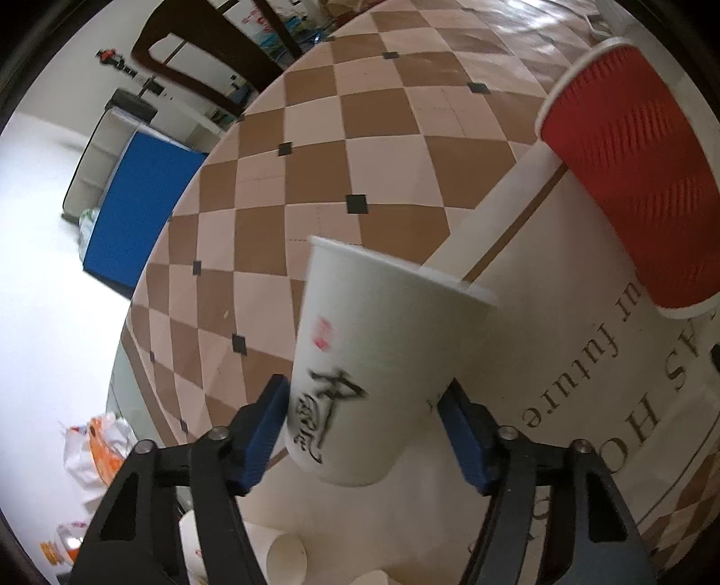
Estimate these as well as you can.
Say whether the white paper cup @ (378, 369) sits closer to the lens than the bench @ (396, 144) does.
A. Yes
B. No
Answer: A. Yes
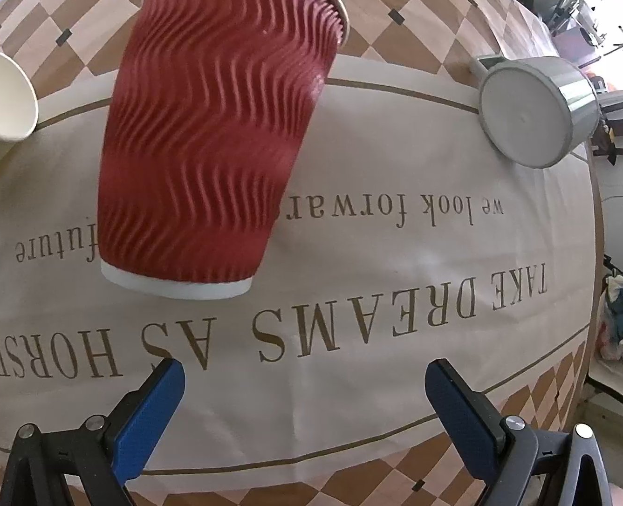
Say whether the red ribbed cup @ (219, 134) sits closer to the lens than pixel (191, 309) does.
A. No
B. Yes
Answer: B. Yes
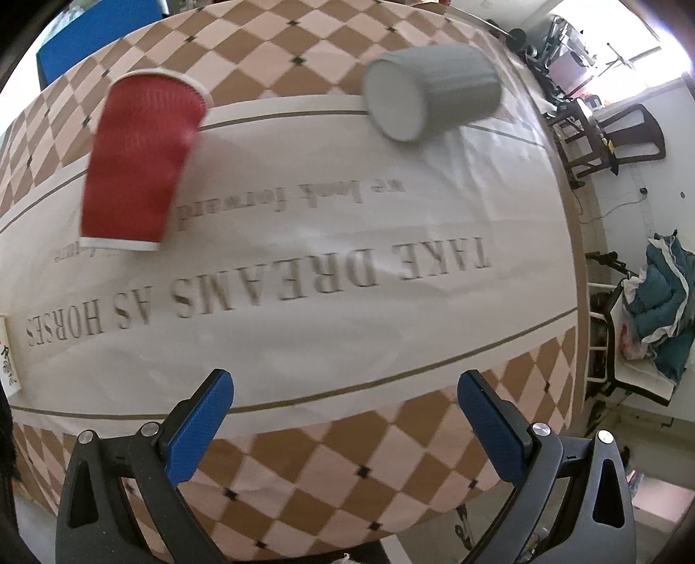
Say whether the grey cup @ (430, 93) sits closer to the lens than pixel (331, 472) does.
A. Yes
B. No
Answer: A. Yes
